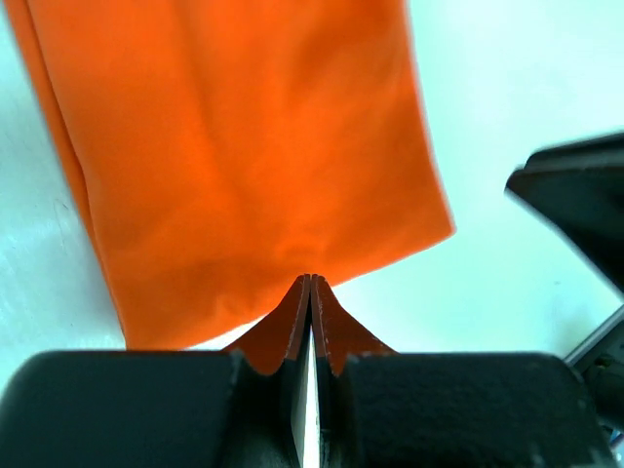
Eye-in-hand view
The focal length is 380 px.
The distance between the lens and the spot at (67, 425) is 0.030 meters.
The camera's distance to the spot at (68, 47) comes out to 0.151 meters.
The camera sees the spot at (80, 274) at a depth of 0.167 meters.
The orange cloth seen at (244, 146) has a depth from the camera of 0.179 meters.
